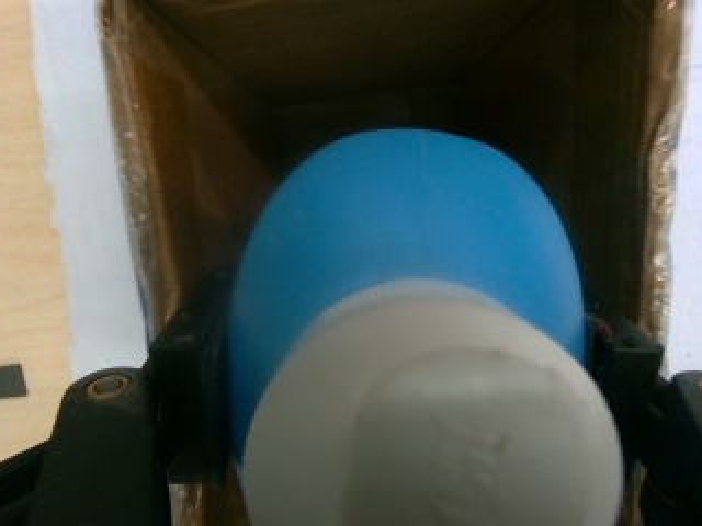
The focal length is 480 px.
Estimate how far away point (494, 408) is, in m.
0.052
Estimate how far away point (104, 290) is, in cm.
27.7
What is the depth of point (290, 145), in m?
0.246
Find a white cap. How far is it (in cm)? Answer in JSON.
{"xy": [431, 421], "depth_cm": 5.2}
